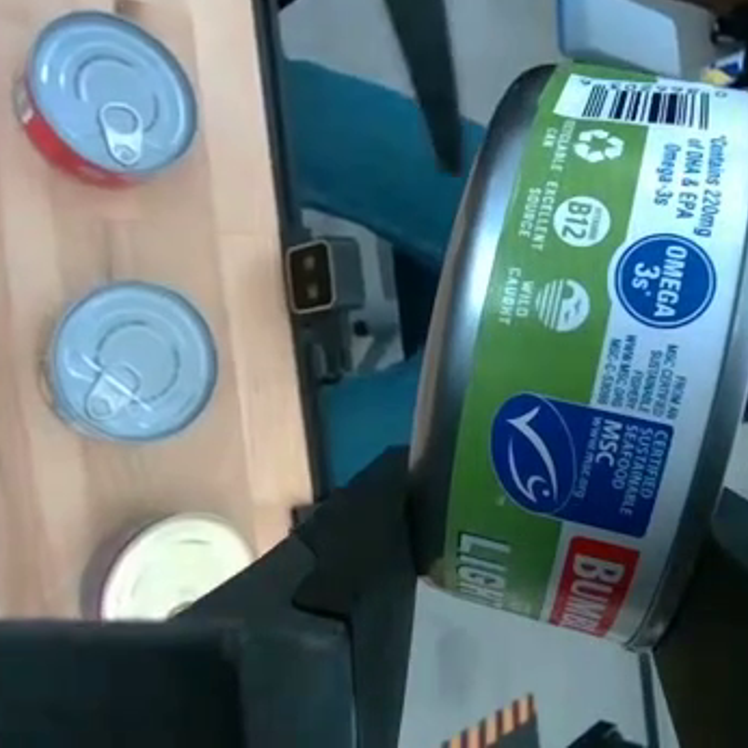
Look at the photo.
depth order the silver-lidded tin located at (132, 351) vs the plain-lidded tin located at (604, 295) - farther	the silver-lidded tin
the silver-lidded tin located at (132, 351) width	3.2 inches
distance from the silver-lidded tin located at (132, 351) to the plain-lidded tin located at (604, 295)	13.4 inches
